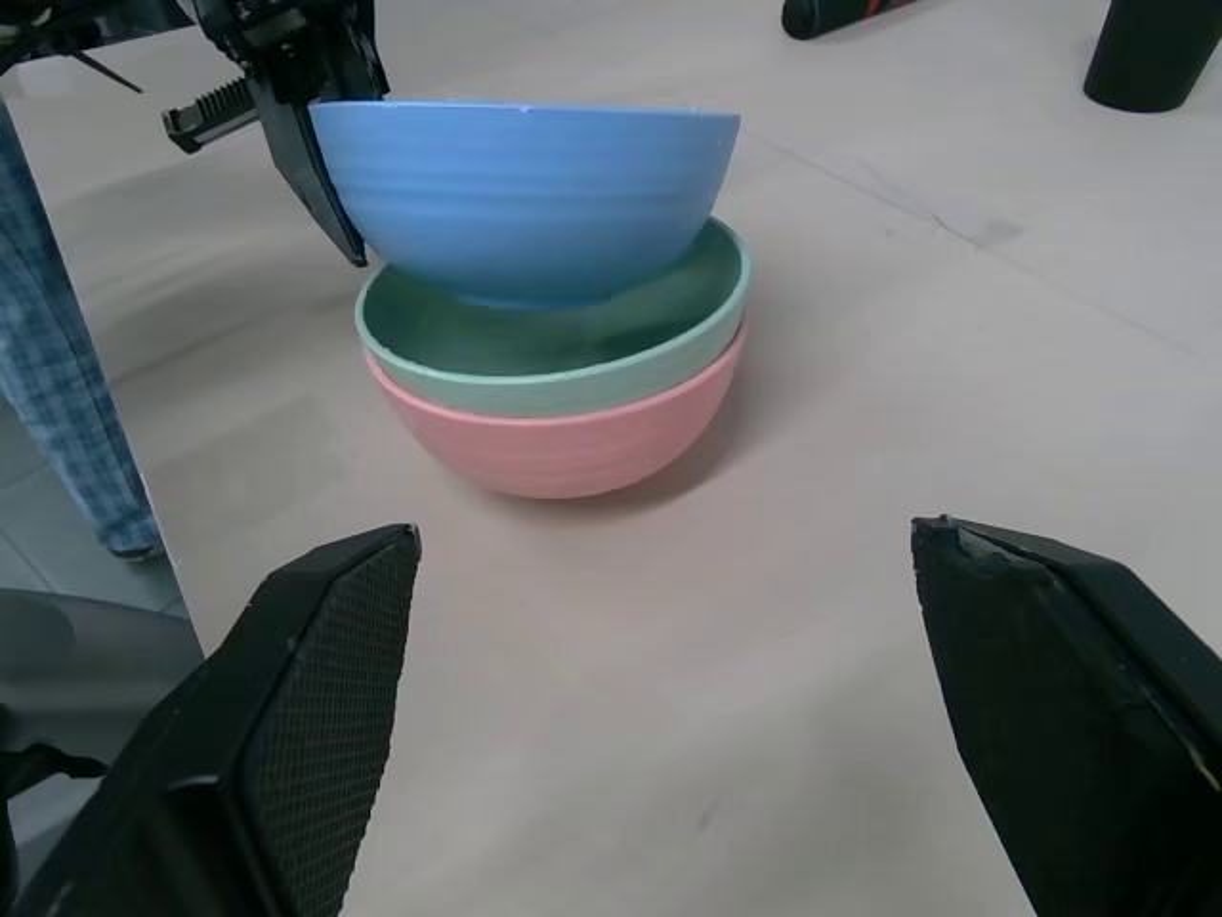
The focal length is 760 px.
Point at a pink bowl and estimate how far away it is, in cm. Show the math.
Pixel: (569, 457)
Edges: (409, 430), (717, 407)
Span in pixels = sqrt((717 - 409)^2 + (430 - 407)^2) = 309 px
Real span: about 9.7 cm
Distance from the camera = focal length * real span / span in pixels = 760 * 9.7 / 309 = 23.9 cm
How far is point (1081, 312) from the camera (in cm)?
34.8
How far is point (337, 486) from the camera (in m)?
0.303
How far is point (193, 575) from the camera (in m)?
0.278
